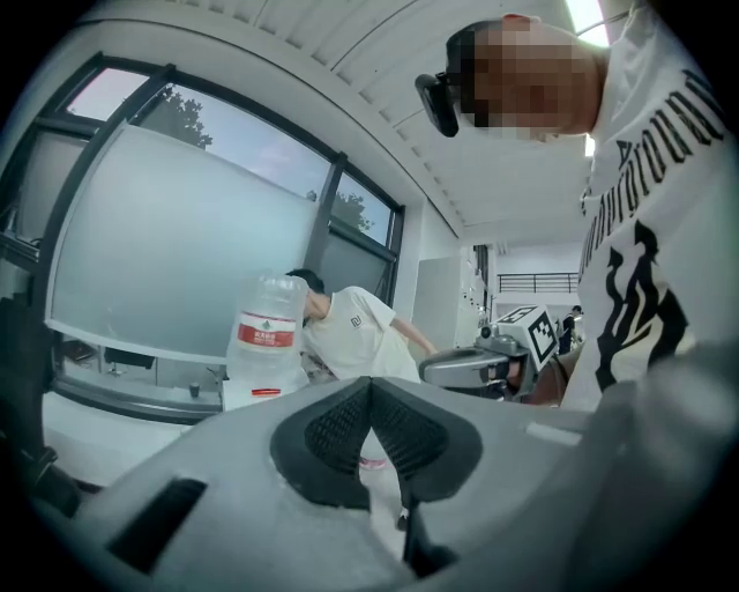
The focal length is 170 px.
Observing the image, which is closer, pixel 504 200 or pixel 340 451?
pixel 340 451

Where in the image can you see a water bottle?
[268,328]

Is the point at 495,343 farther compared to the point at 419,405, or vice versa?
the point at 495,343

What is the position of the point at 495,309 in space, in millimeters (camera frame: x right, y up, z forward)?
(5222, -670, 6262)

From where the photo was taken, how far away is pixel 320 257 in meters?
1.24

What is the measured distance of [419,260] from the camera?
5.524 ft

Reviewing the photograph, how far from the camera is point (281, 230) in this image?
1089 mm

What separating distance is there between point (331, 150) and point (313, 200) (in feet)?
1.84

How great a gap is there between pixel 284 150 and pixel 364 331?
4.776ft

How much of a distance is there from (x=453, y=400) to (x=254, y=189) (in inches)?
55.05

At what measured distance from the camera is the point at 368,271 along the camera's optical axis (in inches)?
66.87

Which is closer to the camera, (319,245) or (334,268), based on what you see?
(319,245)

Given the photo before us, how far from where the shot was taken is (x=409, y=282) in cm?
170.1

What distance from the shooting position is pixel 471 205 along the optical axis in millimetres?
2057

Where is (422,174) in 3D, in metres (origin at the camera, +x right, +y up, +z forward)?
(0.584, 1.315, 1.668)

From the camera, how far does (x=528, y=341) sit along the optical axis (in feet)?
0.52

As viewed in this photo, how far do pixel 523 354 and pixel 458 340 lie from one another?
1338 mm

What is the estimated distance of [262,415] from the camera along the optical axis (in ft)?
0.18
